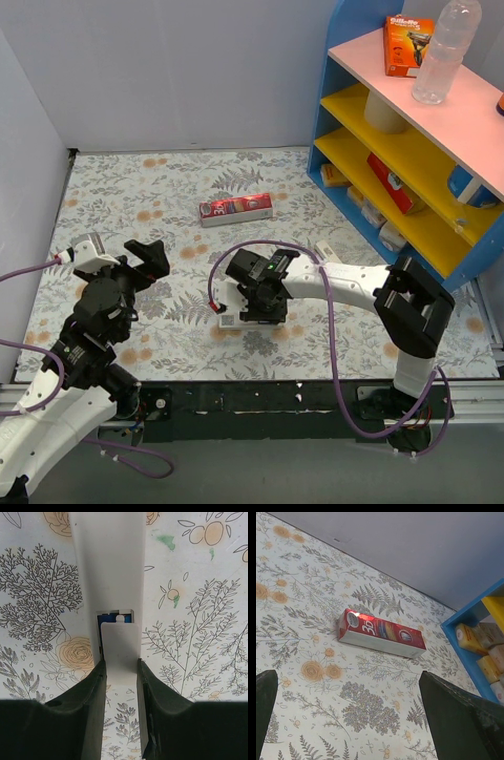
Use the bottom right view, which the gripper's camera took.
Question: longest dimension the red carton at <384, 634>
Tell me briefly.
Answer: Probably 20.2 cm.

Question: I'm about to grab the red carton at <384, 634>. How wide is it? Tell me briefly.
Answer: I'd say 6.6 cm.

